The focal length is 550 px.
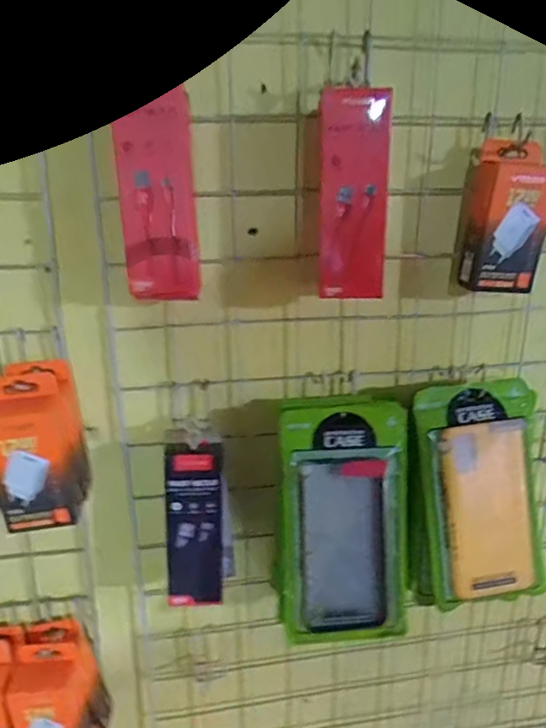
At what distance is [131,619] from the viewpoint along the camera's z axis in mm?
592

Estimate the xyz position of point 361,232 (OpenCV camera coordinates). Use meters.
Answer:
(0.070, -0.103, 0.429)

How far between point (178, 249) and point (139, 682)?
1.621 feet

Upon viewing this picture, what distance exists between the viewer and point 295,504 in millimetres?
486

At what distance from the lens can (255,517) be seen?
566 millimetres

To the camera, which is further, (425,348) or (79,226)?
(425,348)

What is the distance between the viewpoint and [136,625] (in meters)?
0.594

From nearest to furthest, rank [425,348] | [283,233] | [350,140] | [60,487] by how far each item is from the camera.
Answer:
[350,140]
[60,487]
[283,233]
[425,348]

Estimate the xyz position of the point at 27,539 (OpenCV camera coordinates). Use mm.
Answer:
(-243, 174, 541)

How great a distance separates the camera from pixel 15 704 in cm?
50.0

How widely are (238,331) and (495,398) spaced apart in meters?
0.252

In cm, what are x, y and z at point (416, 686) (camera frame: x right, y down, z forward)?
(18.0, 40.4, 68.5)

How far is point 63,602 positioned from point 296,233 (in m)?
0.449

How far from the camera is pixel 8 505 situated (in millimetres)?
440

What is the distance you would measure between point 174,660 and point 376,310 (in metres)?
0.447

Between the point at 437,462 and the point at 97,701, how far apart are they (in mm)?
429

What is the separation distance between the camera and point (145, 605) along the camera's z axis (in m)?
0.588

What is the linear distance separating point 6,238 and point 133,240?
133 millimetres

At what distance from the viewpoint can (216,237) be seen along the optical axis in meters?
0.484

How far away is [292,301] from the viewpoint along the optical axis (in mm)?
509

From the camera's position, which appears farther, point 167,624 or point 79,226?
point 167,624

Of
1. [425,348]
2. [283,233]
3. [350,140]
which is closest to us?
[350,140]

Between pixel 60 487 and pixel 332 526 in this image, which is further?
pixel 332 526
